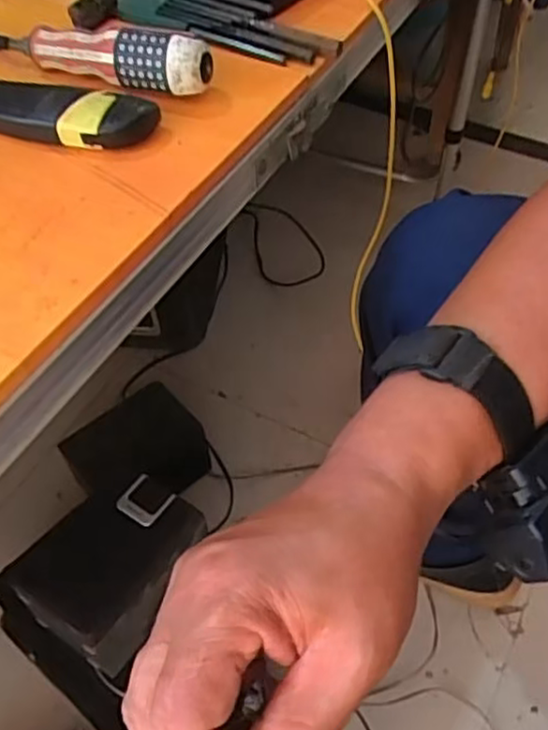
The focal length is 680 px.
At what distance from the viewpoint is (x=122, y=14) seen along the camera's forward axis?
46.5cm

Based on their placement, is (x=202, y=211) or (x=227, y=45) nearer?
(x=202, y=211)

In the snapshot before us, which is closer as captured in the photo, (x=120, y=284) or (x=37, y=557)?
(x=120, y=284)

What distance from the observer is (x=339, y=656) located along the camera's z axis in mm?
218

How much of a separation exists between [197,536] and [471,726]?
348 millimetres

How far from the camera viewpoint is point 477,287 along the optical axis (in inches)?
11.56

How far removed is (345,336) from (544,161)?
537 millimetres

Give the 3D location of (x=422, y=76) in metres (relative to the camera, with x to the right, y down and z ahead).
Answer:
(0.201, -0.385, 0.918)

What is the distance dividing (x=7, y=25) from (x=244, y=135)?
23.3 cm

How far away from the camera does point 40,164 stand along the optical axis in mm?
372

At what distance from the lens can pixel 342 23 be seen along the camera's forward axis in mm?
492

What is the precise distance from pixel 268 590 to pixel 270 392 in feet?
2.35

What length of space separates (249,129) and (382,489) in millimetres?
244

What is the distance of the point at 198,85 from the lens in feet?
1.28

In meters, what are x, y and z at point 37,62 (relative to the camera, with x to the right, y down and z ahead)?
(-0.140, -0.180, 0.418)

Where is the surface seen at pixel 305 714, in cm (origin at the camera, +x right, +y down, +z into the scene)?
(1.1, 11.4, 21.7)

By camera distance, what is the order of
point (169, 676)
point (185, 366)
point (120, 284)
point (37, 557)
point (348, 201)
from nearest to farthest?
point (169, 676) → point (120, 284) → point (37, 557) → point (185, 366) → point (348, 201)

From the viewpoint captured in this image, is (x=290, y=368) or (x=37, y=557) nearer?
(x=37, y=557)

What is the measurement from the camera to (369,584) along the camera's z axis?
22.4 centimetres

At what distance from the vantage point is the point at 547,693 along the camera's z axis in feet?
2.22

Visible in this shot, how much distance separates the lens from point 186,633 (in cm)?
21.3

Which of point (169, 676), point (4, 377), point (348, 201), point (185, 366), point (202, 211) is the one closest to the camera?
point (169, 676)

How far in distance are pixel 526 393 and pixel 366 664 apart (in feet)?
0.43
